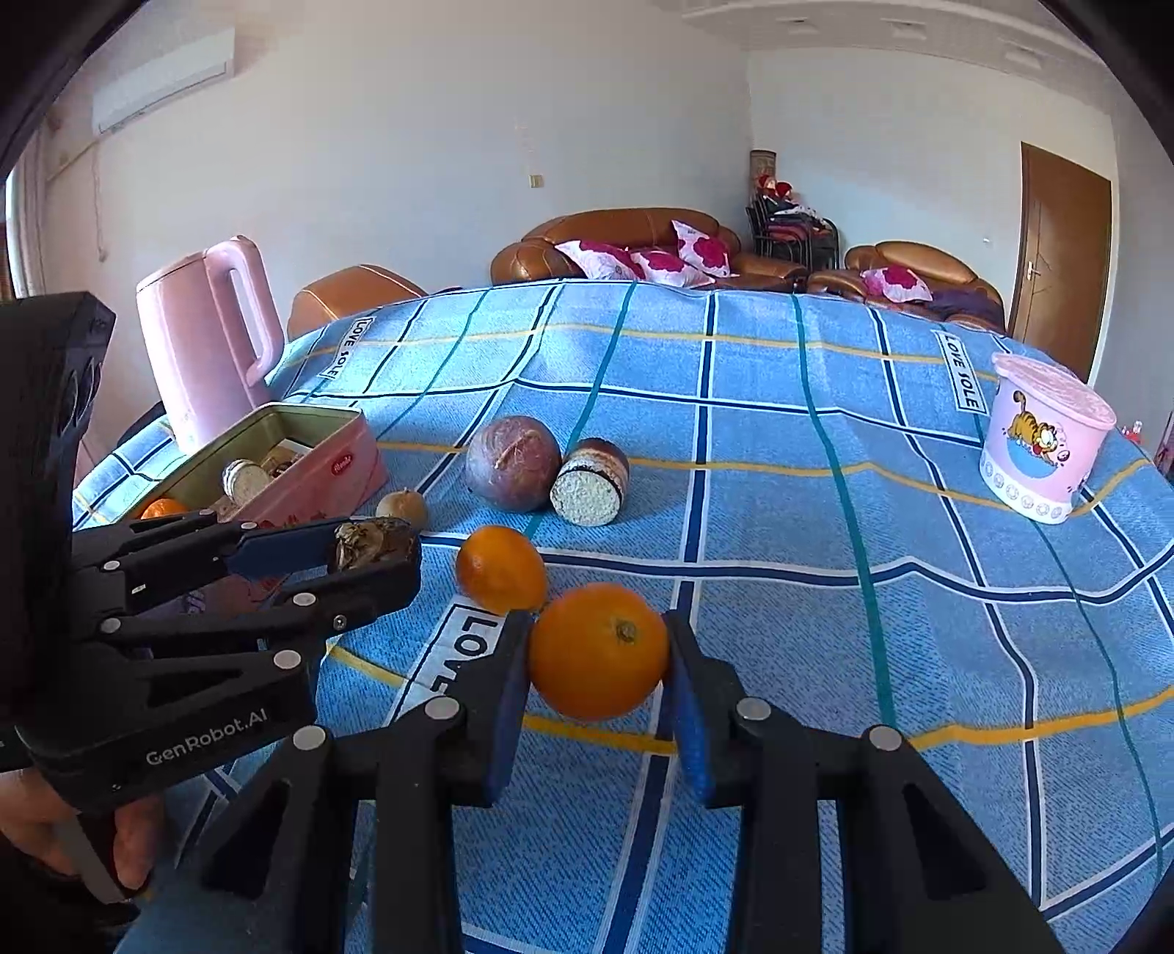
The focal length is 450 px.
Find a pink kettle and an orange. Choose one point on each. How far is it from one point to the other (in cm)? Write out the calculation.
Pink kettle: pixel (230, 365), depth ≈ 35.3 cm
Orange: pixel (596, 643), depth ≈ 9.5 cm
Gap across the image ≈ 43.3 cm
Depth gap = 35.3 - 9.5 = 25.8 cm
Total distance = √(gap across the image² + depth gap²) = √(43.3² + 25.8²) = 50.4 cm
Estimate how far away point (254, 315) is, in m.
0.338
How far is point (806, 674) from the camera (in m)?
0.138
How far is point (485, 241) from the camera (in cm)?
223.5
